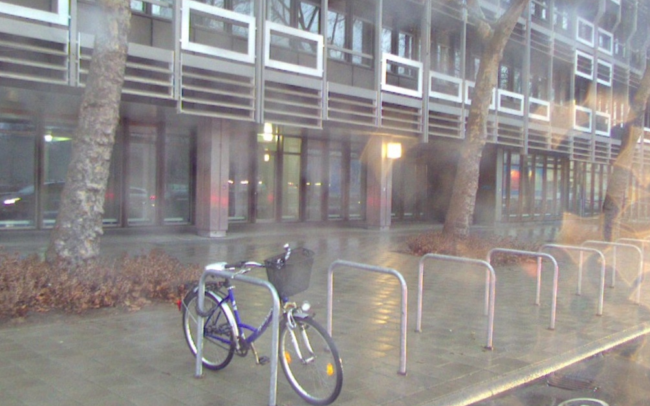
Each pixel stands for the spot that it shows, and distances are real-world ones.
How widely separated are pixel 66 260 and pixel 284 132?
14.8 m

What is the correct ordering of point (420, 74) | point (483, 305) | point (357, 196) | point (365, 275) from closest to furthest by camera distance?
point (483, 305) → point (365, 275) → point (420, 74) → point (357, 196)

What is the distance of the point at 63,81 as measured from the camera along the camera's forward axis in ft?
39.1

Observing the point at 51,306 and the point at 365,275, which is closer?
the point at 51,306

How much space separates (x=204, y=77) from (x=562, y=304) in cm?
890

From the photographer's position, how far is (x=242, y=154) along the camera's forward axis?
21.6 m

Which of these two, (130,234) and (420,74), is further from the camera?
(420,74)

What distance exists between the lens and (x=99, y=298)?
7.32 m

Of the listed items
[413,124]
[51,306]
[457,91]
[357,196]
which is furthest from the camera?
[357,196]

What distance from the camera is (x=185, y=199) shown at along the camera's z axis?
75.5ft

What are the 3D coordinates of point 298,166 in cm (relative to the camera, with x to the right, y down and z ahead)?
(-102, -129, 2360)

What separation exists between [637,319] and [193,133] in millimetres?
14100

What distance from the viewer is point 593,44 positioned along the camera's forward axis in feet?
105

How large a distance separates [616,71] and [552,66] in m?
7.51

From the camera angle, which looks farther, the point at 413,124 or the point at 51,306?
the point at 413,124

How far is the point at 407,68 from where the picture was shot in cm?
2643

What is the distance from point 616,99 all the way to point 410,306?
34.1 m

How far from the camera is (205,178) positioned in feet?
55.4

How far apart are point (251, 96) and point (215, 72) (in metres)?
1.22

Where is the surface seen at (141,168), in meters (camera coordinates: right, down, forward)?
(-5.54, -1.01, 18.95)

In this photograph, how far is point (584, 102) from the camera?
103ft

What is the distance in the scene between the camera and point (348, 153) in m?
25.3

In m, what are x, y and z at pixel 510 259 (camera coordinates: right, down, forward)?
(4.02, 1.19, 14.54)
